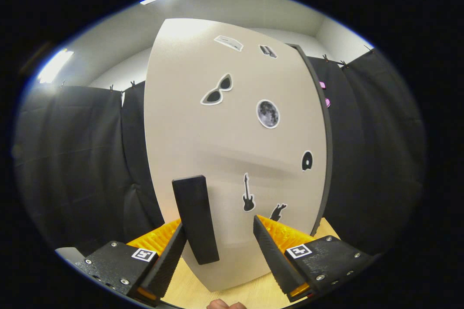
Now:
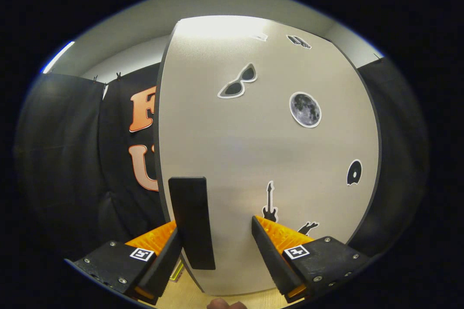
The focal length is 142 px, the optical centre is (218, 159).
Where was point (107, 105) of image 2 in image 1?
[127, 111]
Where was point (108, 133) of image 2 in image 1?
[130, 134]
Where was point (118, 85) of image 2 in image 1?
[134, 92]
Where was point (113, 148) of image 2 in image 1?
[135, 147]
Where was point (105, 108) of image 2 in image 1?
[125, 114]
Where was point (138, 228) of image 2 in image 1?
[159, 216]
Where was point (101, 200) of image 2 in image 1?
[126, 192]
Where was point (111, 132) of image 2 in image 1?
[133, 133]
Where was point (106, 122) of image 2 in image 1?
[128, 125]
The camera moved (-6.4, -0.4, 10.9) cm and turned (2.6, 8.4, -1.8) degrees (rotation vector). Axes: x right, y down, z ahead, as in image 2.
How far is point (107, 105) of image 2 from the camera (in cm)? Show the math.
In image 1: (127, 111)
Lens distortion: too large to triangulate
Depth ~ 71.8 cm
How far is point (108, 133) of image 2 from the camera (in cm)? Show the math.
In image 1: (130, 134)
Lens distortion: too large to triangulate
Depth ~ 72.7 cm
